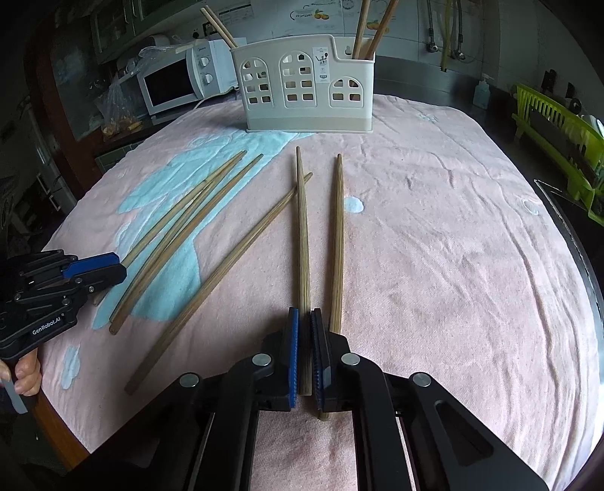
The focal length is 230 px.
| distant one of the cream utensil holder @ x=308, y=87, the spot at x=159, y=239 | The cream utensil holder @ x=308, y=87 |
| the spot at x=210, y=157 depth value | 281 millimetres |
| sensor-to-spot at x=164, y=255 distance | 170 millimetres |
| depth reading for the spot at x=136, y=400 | 98 millimetres |
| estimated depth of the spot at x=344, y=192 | 198 millimetres |
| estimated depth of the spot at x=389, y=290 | 135 millimetres |
